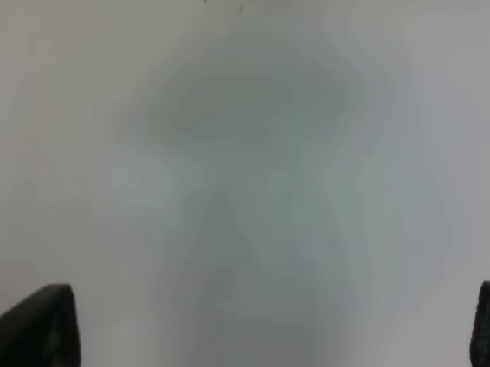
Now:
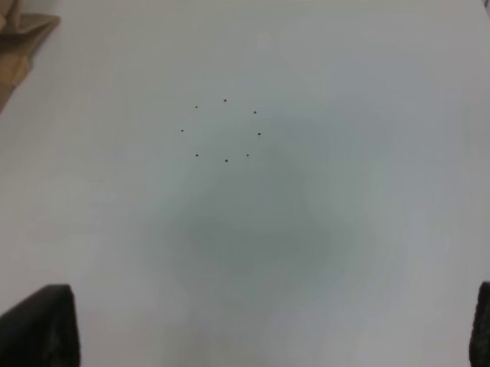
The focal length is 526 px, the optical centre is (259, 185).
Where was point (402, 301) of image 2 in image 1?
[438, 192]
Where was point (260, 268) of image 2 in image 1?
[279, 148]
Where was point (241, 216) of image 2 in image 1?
[260, 84]
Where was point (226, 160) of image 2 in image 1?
[244, 10]
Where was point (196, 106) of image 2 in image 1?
out of view
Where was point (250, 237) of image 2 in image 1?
[270, 110]
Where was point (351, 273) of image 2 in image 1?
[384, 157]
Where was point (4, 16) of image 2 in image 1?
out of view
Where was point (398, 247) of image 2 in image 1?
[442, 127]
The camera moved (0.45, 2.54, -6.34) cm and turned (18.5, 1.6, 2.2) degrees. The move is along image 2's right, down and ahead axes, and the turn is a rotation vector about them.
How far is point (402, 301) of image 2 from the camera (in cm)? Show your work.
Match in image 1: (438, 192)
Lens distortion: small
Without the rotation = (438, 192) rotated by (-18.5, -1.6, -2.2) degrees = (435, 361)
Shift in y = 361 − 301 = 60 px
Pixels from centre = 361 − 185 = 176 px
Depth = (focal length × move down − pixels from centre × move ahead) / shift = (526 × 2.54 − 176 × (-6.34)) / 60 = (1336.04 − (-1115.84)) / 60 = 2451.88 / 60 = 40.9 cm
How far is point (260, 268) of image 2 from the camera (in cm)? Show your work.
Match in image 1: (279, 148)
Lens distortion: small
Without the rotation = (279, 148) rotated by (-18.5, -1.6, -2.2) degrees = (266, 320)
Shift in y = 320 − 268 = 52 px
Pixels from centre = 320 − 185 = 135 px
Depth = (focal length × move down − pixels from centre × move ahead) / shift = (526 × 2.54 − 135 × (-6.34)) / 52 = (1336.04 − (-855.9)) / 52 = 2191.94 / 52 = 42.2 cm
